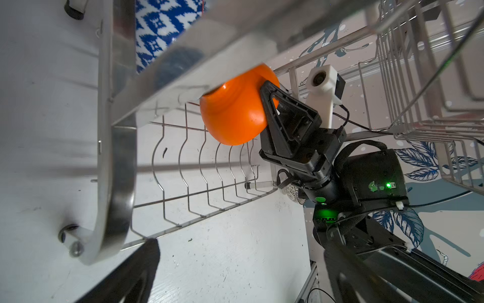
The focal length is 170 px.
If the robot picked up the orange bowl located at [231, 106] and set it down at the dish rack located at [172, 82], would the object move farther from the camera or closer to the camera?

Closer.

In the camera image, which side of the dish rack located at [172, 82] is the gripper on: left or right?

Right.

